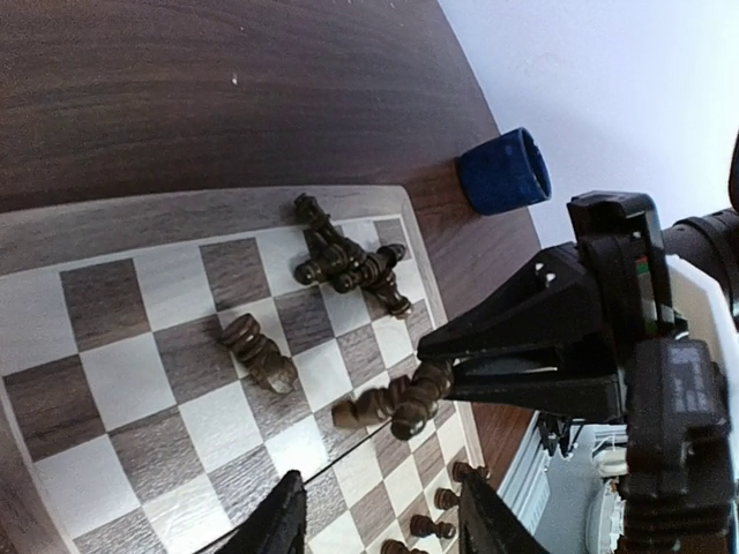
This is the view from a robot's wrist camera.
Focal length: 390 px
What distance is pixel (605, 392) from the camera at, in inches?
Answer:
It's roughly 4.9 in from the lens.
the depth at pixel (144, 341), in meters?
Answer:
0.128 m, roughly.
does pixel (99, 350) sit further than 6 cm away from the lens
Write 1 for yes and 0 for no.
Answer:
1
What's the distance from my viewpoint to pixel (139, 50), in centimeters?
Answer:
That's 16.2 cm.
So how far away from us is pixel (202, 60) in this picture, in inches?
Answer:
Maybe 7.7 in.
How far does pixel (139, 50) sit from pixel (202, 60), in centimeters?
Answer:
About 4.3 cm.
